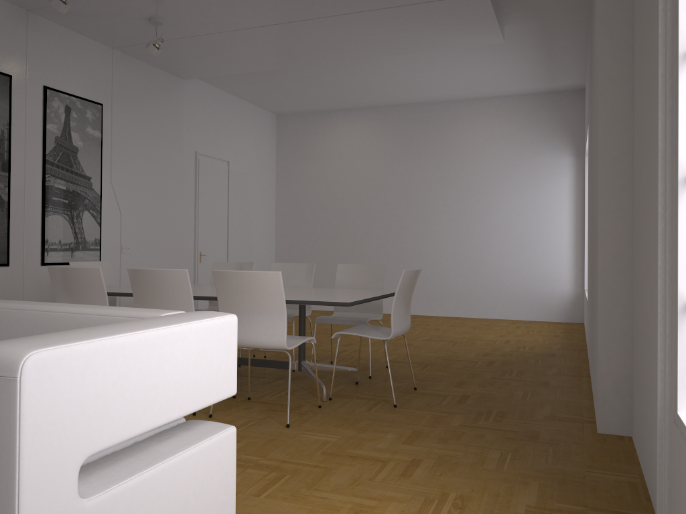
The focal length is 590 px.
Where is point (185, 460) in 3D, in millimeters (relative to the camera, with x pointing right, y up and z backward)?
(-431, -591, -1622)

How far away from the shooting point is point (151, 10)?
5.65 meters

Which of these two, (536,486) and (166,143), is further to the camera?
(166,143)

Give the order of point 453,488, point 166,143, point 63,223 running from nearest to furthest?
point 453,488, point 63,223, point 166,143

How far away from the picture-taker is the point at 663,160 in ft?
6.74

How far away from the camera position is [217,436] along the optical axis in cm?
177

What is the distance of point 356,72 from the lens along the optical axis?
8154mm

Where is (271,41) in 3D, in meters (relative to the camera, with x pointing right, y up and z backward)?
(-0.78, 2.21, -6.45)

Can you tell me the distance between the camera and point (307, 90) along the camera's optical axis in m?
9.07

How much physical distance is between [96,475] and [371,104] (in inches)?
356

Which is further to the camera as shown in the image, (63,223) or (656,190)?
(63,223)

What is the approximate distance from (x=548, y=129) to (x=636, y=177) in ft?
20.3

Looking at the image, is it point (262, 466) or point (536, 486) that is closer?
point (536, 486)

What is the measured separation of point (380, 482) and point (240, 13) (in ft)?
15.1

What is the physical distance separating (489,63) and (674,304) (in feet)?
20.8

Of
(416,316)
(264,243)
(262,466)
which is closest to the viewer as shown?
(262,466)

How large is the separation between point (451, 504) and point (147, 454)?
4.63 ft

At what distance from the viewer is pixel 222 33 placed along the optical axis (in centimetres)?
625

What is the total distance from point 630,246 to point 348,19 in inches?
144

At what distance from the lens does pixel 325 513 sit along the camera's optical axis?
7.78ft

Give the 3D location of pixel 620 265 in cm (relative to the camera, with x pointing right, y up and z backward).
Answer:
(160, -12, -343)

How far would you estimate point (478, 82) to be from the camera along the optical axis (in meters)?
8.59

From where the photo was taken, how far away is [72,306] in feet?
6.60
